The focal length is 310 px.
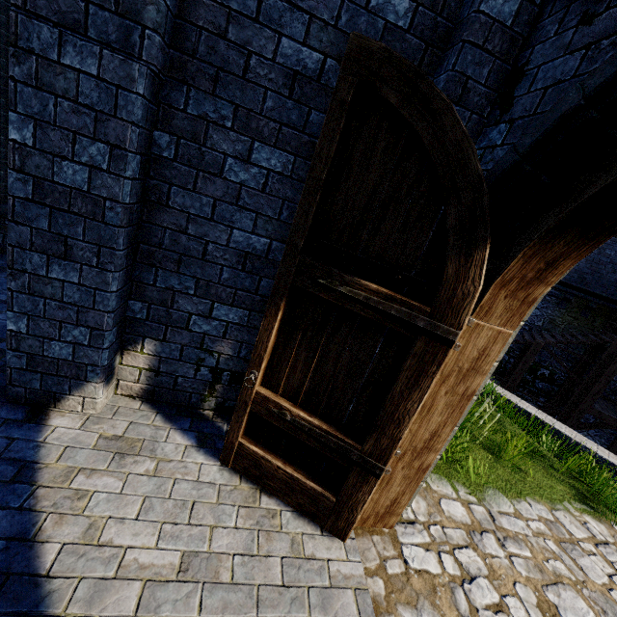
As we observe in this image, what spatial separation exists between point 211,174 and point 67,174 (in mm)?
1018

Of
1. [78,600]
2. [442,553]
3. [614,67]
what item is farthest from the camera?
[442,553]

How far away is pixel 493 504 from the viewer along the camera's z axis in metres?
3.72

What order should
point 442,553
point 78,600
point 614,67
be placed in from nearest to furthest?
point 614,67 → point 78,600 → point 442,553

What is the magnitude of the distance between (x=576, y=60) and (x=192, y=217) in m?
2.85

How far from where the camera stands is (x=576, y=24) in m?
1.90

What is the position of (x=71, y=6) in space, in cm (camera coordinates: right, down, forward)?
(-147, -188, 192)

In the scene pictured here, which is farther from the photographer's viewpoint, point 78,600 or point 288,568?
point 288,568

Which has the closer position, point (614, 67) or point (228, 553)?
point (614, 67)

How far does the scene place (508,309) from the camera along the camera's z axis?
2.16 meters

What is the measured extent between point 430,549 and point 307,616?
1406 mm

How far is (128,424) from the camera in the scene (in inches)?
120

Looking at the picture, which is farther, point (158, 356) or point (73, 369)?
point (158, 356)

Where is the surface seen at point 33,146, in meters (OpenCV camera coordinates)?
(-1.92, -1.13, 2.15)

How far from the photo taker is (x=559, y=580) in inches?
120

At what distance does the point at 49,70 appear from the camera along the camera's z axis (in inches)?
79.1

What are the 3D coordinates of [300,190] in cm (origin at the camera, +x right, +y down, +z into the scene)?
(-7, -106, 277)

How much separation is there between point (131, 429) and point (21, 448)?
2.58 feet

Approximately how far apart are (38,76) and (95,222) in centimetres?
93

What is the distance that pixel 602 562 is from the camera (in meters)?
3.48

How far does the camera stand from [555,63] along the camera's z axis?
198cm

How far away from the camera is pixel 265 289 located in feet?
10.1

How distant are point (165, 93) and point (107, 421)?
9.67 ft
